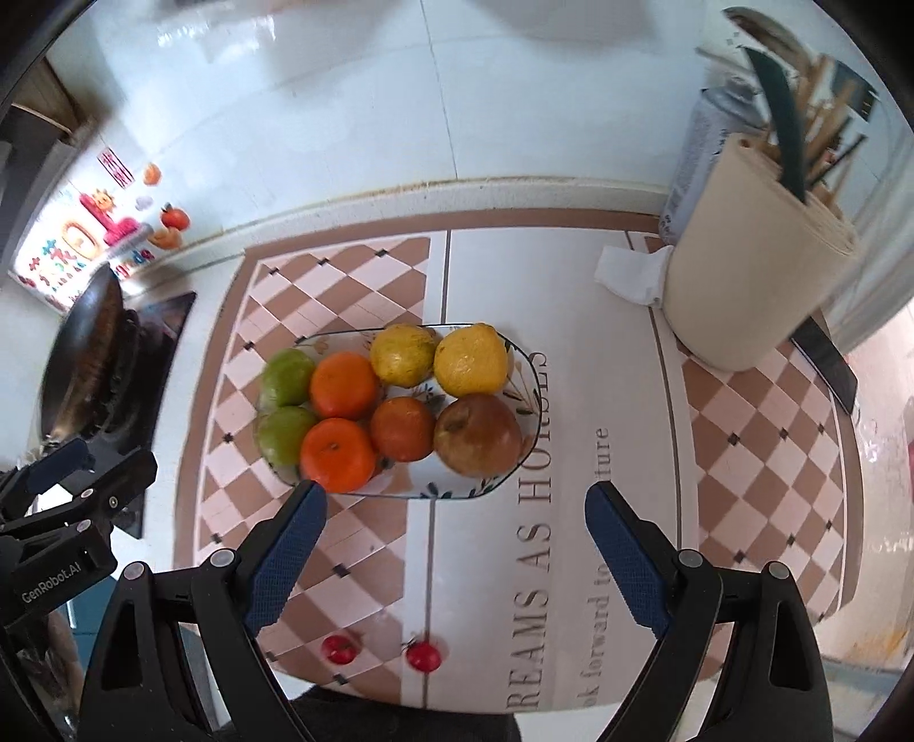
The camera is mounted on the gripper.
The real width of the speckled yellow citrus at (471, 357) is roughly 59 mm.
Comparing the dark stovetop at (172, 313) with the brownish apple at (477, 434), the nearer to the camera is the brownish apple.
The real width of the brownish apple at (477, 434) is roughly 64 mm.
